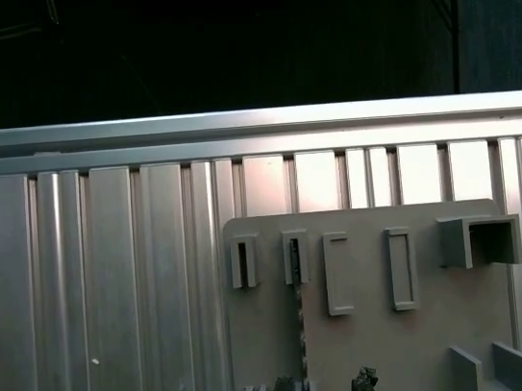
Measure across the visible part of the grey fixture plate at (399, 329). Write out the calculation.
True span ≈ 20.8 cm
Edge pixels: (232, 341), (510, 320)
Span in the image = √((510 - 232)² + (341 - 320)²) = 279 px
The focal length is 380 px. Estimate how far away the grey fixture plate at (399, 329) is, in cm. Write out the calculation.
Depth = focal length · true span / span in the image = 380 · 20.8 / 279 = 28.3 cm
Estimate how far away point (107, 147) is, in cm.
29.4
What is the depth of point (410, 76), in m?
1.123
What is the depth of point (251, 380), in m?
0.280
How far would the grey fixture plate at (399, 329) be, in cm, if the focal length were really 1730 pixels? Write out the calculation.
Depth = focal length · true span / span in the image = 1730 · 20.8 / 279 = 129.0 cm
